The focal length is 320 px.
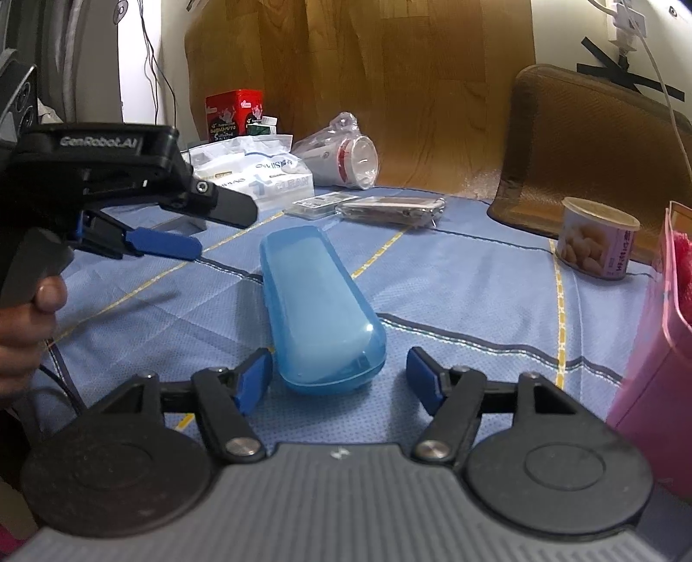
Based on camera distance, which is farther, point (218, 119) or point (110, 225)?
point (218, 119)

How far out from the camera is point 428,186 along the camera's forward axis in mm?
501

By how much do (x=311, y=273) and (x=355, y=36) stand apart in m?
0.525

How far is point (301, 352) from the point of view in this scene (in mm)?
122

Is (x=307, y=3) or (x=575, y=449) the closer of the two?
(x=575, y=449)

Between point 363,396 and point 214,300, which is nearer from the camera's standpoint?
point 363,396

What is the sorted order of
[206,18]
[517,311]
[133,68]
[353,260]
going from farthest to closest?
[133,68] → [206,18] → [353,260] → [517,311]

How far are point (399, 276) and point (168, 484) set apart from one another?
0.216m

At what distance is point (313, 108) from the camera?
56.6 cm

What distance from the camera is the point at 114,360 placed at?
165mm

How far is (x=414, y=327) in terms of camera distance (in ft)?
0.613

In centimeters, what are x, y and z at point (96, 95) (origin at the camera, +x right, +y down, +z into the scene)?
(-74.6, -56.8, 66.8)

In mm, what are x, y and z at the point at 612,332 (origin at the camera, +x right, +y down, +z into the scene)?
(185, 36, 157)

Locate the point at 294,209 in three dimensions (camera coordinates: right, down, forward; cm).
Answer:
(-5.2, -8.3, 38.3)

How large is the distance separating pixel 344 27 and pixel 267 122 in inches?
9.14

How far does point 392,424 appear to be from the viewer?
0.129 metres

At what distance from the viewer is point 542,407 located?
73mm

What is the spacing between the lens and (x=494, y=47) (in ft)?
1.214

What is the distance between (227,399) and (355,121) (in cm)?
53.9

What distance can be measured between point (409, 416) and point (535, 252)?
22.4 cm

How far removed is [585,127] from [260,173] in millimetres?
473

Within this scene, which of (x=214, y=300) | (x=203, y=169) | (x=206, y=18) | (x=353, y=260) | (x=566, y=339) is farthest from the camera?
(x=206, y=18)

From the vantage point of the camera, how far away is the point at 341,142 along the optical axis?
1.594 feet
